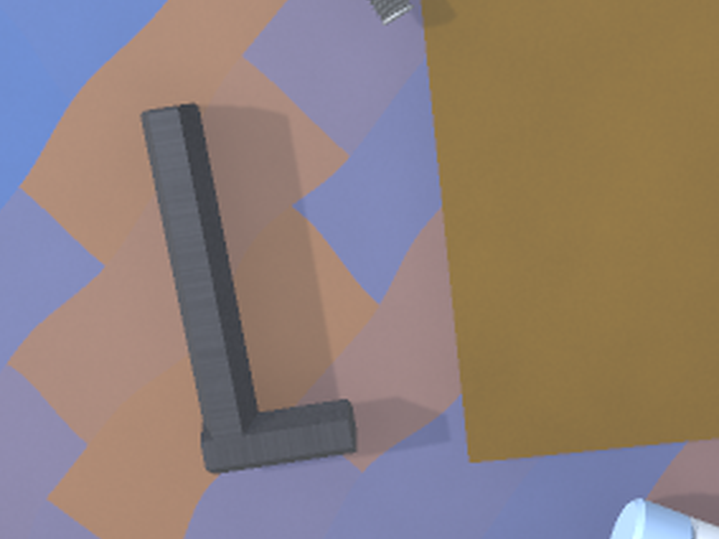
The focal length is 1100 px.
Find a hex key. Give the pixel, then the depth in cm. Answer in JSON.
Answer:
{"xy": [219, 316], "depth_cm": 17.7}

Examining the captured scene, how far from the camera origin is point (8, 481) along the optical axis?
7.61 inches

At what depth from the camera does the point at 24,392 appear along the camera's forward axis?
190mm

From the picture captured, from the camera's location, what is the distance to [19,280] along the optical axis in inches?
7.35

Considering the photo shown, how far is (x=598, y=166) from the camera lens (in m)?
0.173

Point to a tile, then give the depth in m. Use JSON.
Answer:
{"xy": [682, 202], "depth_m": 0.173}

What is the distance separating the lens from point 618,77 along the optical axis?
0.558 ft

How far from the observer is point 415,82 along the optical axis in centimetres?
17.6

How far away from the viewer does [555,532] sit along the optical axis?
7.37 inches
